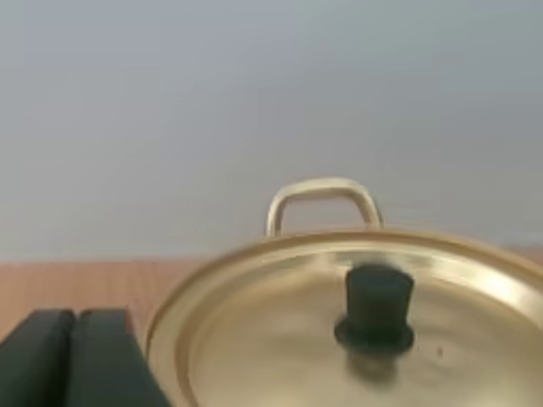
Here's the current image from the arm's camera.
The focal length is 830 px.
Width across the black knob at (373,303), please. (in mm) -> About 21 mm
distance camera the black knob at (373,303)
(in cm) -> About 28.5 cm
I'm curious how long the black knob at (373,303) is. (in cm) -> About 3.1 cm
